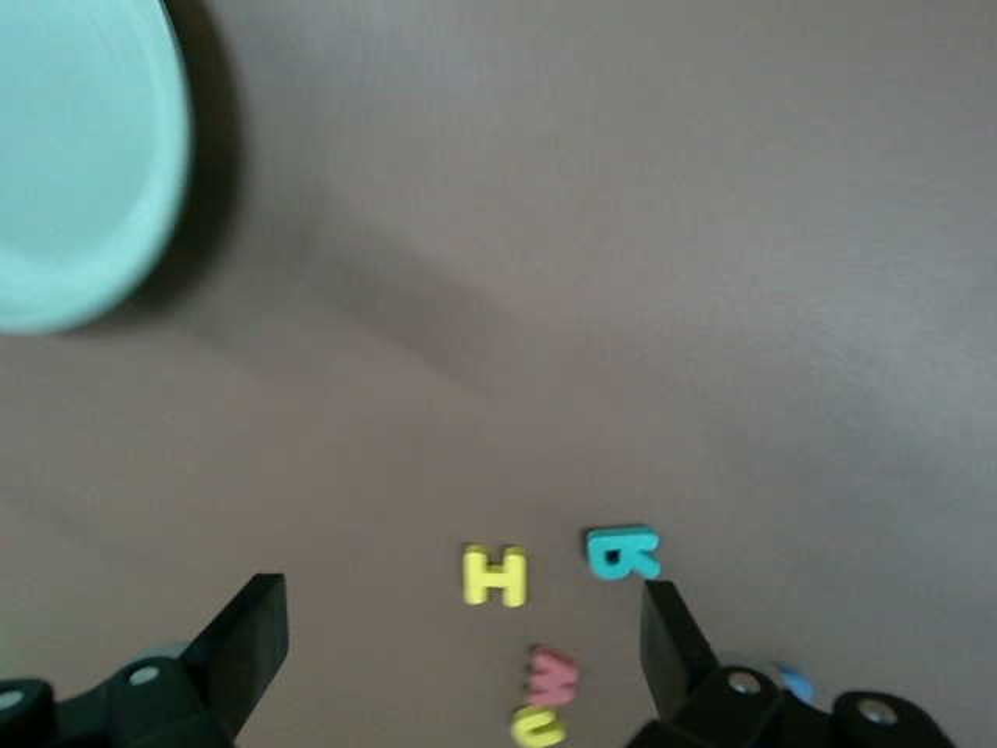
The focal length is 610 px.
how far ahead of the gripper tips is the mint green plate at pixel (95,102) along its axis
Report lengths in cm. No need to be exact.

11 cm in the pointing direction.

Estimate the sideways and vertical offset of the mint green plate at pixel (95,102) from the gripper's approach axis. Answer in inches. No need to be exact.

It's 7 in left and 7 in up.

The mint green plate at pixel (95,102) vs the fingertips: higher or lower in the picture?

In the picture, the mint green plate at pixel (95,102) appears higher than the fingertips.

